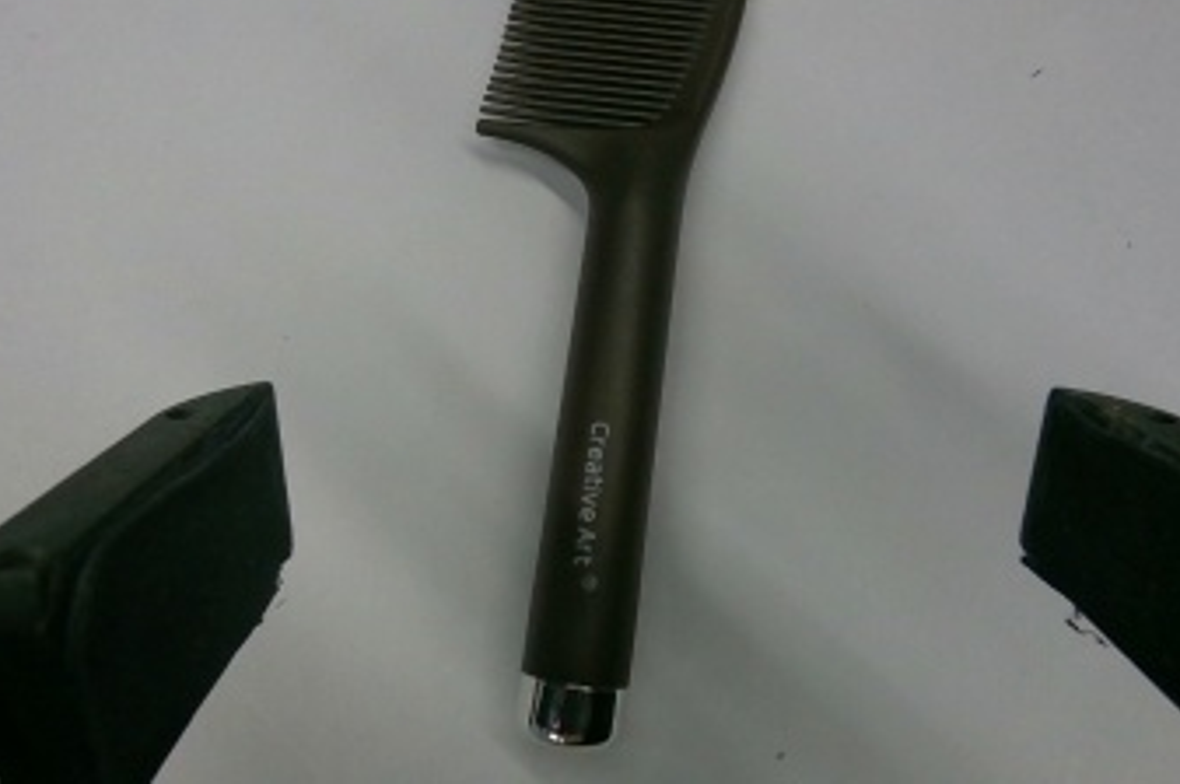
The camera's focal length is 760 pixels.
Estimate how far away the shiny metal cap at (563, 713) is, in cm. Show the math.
Real size: about 1.4 cm
Edges: (529, 708), (615, 722)
Apparent size = sqrt((615 - 529)^2 + (722 - 708)^2) = 87 px
Distance from the camera = focal length * real size / apparent size = 760 * 1.4 / 87 = 12.2 cm
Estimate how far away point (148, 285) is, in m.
0.156
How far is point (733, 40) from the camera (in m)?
0.169
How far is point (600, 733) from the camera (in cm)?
12.4
